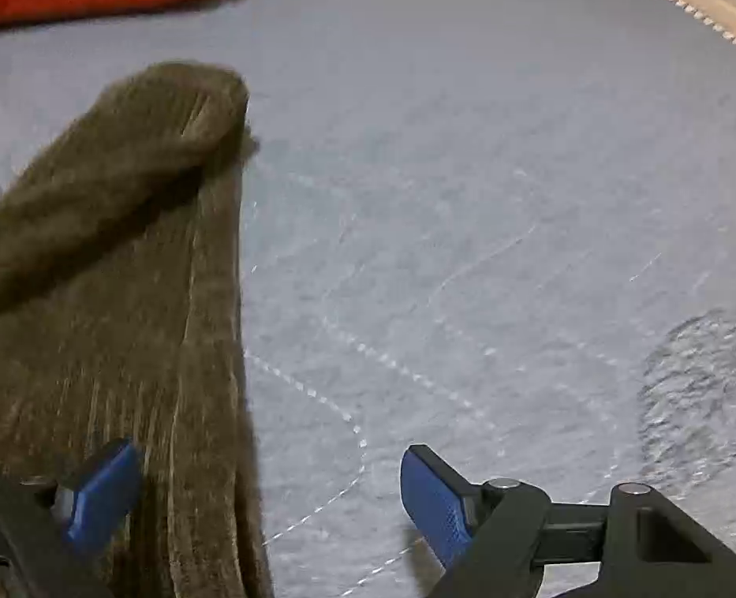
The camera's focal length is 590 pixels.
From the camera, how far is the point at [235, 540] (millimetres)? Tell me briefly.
Close to 146 mm.
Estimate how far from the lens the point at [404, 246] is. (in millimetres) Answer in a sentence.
I'd say 290 mm.
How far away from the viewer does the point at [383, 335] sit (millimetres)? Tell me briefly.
About 244 mm.
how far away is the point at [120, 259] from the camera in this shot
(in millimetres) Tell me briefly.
241 mm or so.
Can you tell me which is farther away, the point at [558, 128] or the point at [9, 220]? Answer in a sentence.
I think the point at [558, 128].
